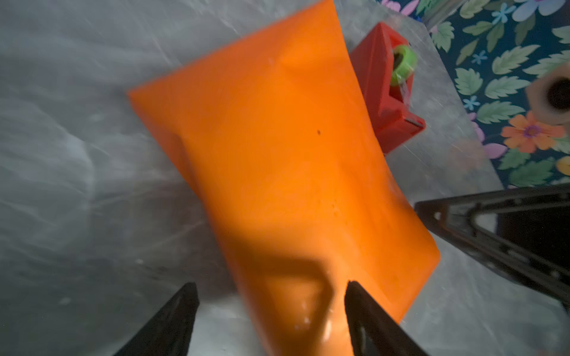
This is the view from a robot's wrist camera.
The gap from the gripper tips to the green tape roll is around 295 mm.
